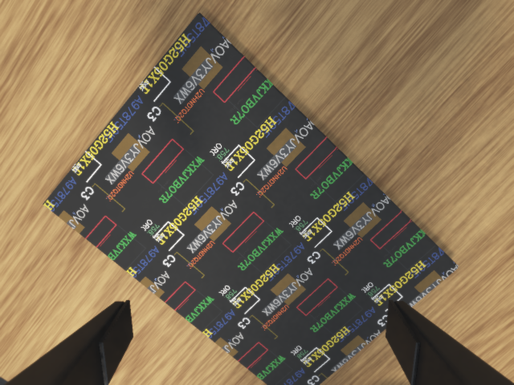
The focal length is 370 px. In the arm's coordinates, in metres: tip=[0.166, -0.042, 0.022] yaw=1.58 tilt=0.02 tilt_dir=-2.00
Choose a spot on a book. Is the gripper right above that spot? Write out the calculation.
Book: at (246, 216)
Spot straight below the gripper: (261, 223)
Error right in the image ≈ -0.010 m
Error up in the image ≈ 0.005 m
Image right, in the arm's axes = (cos(yaw), sin(yaw)) = (cos(1.58), sin(1.58)) = (-0.009, 1.000)
Image up, in the arm's axes = (-sin(yaw), cos(yaw)) = (-1.000, -0.009)
Move = error right × image right + error up × image up = -0.010 × (-0.009, 1.000) + 0.005 × (-1.000, -0.009) = (-0.005, -0.010) m
New position = tip + move = (0.166, -0.042) + (-0.005, -0.010) = (0.161, -0.052) m
Length of the move = √((-0.005)² + (-0.010)²) = 0.011 m
Lined up (within 0.02 m)? 0.011 < 0.02, so yes
